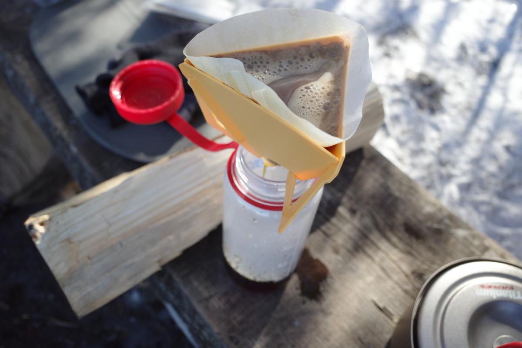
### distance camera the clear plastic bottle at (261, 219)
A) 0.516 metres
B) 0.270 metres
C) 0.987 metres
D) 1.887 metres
A)

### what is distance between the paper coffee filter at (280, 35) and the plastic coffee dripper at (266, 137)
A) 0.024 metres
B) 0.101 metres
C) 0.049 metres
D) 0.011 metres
B)

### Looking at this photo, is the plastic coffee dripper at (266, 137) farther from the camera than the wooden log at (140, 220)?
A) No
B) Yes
A)

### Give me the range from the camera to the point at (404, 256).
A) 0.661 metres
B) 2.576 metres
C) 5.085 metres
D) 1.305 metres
A)

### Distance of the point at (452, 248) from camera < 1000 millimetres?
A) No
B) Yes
B)

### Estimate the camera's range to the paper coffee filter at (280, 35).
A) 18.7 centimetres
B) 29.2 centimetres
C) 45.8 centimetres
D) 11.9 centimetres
C)

